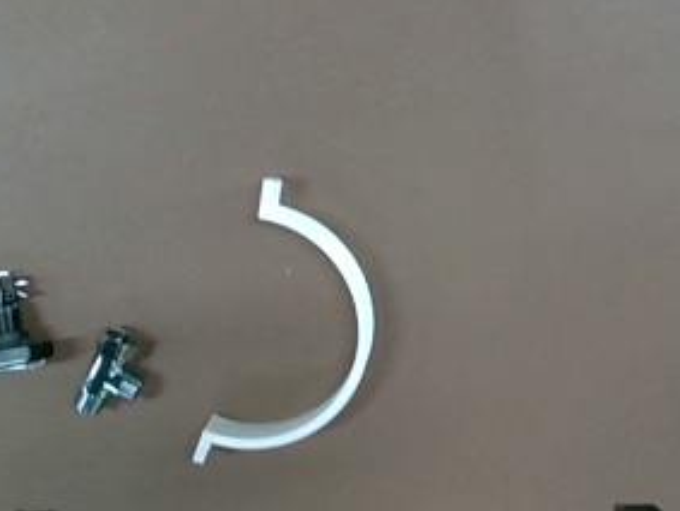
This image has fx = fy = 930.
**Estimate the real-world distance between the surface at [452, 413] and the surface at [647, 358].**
They're about 5.2 in apart.

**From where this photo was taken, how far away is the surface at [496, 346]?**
Roughly 24.1 in.

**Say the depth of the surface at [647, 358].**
23.7 in or so.

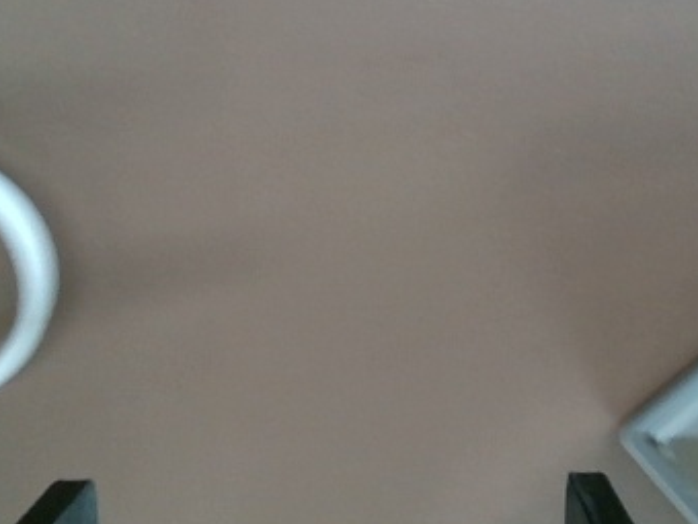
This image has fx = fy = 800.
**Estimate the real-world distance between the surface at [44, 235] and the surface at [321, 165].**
They're about 6.5 in apart.

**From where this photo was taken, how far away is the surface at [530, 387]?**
Roughly 22.4 in.

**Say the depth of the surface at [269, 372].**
20.8 in or so.

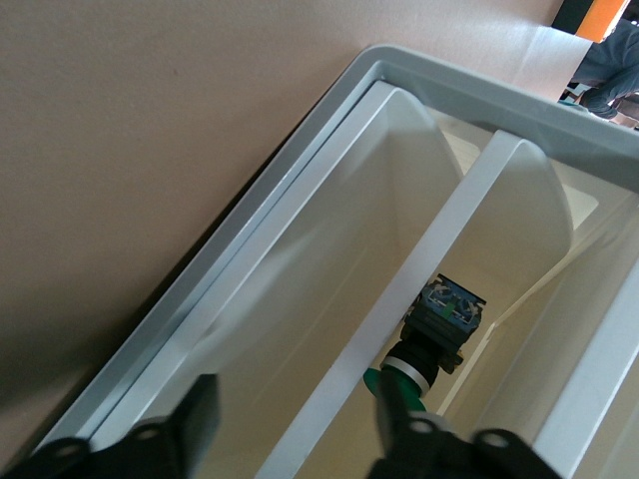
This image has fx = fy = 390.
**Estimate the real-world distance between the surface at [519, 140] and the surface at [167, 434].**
They're about 7.0 in apart.

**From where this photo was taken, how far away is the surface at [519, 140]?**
Roughly 6.8 in.

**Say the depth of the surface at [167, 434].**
4.4 in or so.

